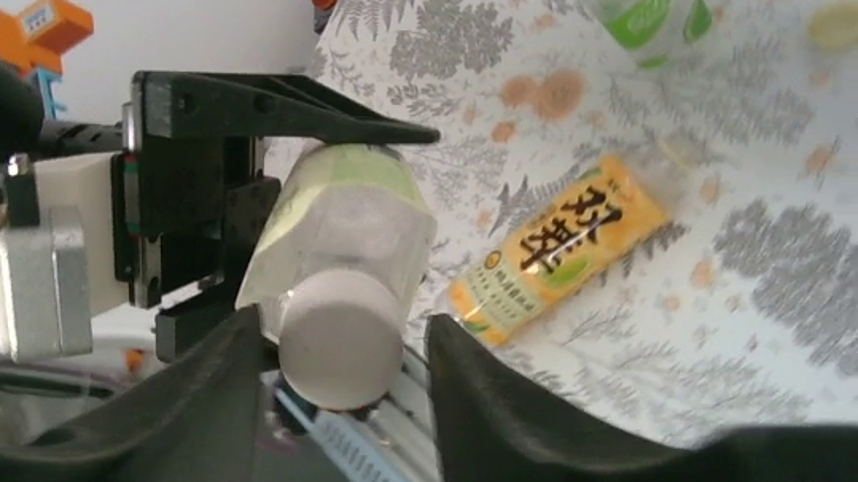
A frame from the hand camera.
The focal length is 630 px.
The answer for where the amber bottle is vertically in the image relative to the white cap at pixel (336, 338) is up.
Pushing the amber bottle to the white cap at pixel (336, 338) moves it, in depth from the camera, closer
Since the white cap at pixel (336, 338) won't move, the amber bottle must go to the left in the image to meet it.
